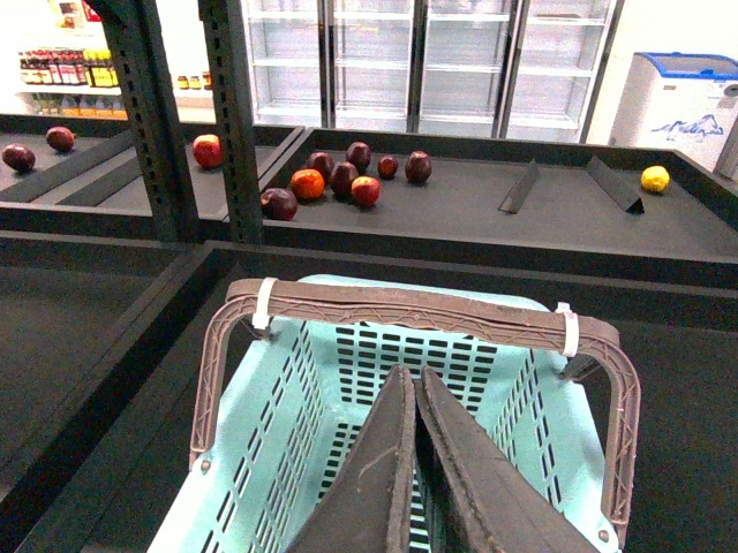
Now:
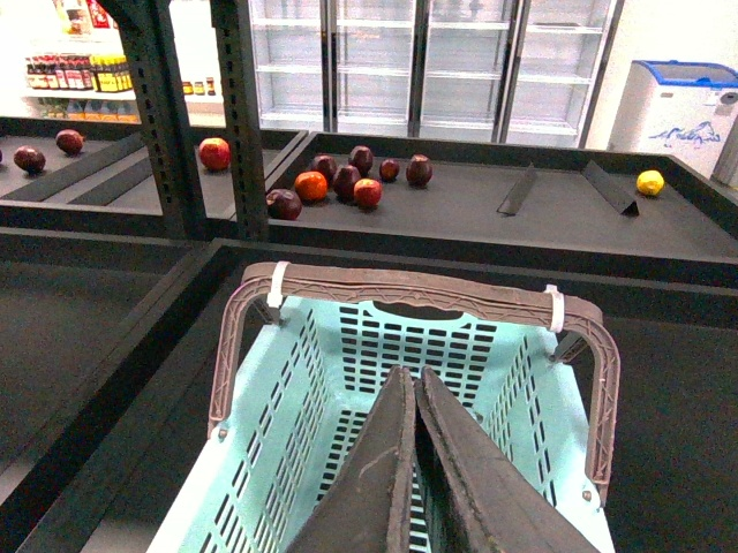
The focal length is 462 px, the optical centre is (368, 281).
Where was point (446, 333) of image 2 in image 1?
[448, 344]
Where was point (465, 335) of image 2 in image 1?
[467, 346]
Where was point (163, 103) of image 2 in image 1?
[150, 100]
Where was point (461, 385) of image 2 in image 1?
[463, 397]
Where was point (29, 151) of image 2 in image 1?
[18, 149]
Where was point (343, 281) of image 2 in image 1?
[335, 300]
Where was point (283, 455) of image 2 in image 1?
[274, 478]
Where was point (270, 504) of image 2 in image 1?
[260, 533]
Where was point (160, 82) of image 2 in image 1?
[147, 78]
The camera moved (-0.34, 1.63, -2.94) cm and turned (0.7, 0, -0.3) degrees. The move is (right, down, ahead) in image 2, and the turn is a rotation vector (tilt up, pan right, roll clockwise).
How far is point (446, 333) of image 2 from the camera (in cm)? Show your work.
Same point in image 1: (448, 344)
Lens distortion: small
With the camera's turn undone = (448, 344) rotated by (-0.7, 0, 0.3) degrees = (448, 350)
Shift in y = 350 - 333 = 17 px
Pixels from centre = 350 - 281 = 69 px
Depth = (focal length * move down - pixels from centre * move ahead) / shift = (462 * 1.63 - 69 * (-2.94)) / 17 = (753.06 - (-202.86)) / 17 = 955.92 / 17 = 56.2 cm
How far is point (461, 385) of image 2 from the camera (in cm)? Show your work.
Same point in image 1: (463, 397)
Lens distortion: small
With the camera's turn undone = (463, 397) rotated by (-0.7, 0, 0.3) degrees = (463, 404)
Shift in y = 404 - 385 = 19 px
Pixels from centre = 404 - 281 = 123 px
Depth = (focal length * move down - pixels from centre * move ahead) / shift = (462 * 1.63 - 123 * (-2.94)) / 19 = (753.06 - (-361.62)) / 19 = 1114.68 / 19 = 58.7 cm
